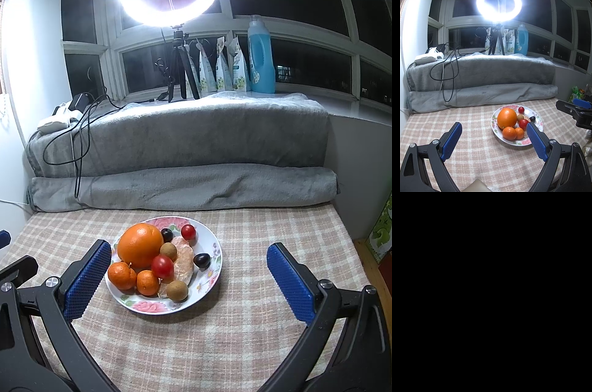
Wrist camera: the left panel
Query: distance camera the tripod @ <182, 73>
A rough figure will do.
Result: 17 inches
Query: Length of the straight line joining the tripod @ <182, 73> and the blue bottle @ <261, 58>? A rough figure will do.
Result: 11 inches
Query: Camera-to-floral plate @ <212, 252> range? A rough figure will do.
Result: 11 inches
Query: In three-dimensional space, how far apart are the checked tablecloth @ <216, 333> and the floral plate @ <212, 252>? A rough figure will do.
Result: 5 inches
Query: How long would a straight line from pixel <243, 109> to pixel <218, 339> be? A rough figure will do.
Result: 14 inches
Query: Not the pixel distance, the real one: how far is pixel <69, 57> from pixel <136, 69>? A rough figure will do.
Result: 18 inches
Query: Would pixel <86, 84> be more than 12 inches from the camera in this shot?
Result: yes
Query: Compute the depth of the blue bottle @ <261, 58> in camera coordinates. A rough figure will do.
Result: 19 inches
